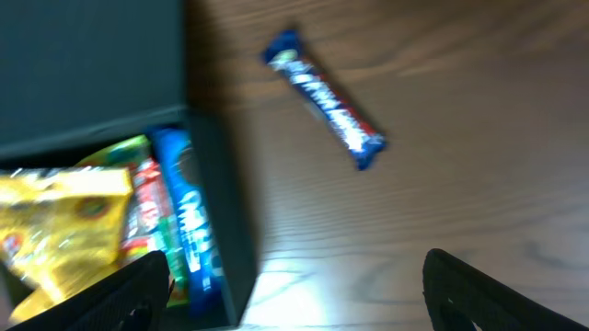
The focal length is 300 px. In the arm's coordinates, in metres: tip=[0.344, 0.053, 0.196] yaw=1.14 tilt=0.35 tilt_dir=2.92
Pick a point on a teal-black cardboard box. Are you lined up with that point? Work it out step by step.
Teal-black cardboard box: pixel (93, 78)
Where the gripper would land: (308, 181)
Error right in the picture ≈ -0.175 m
Error up in the picture ≈ 0.091 m
Picture right, in the arm's axes = (cos(yaw), sin(yaw)) = (cos(1.14), sin(1.14)) = (0.418, 0.909)
Picture up, in the arm's axes = (-sin(yaw), cos(yaw)) = (-0.909, 0.418)
Move = error right × picture right + error up × picture up = -0.175 × (0.418, 0.909) + 0.091 × (-0.909, 0.418) = (-0.156, -0.121) m
Target = tip + move = (0.344, 0.053) + (-0.156, -0.121) = (0.188, -0.068) m
Distance to move = √((-0.156)² + (-0.121)²) = 0.197 m
Lined up (within 0.02 m)? 0.197 ≥ 0.02, so no
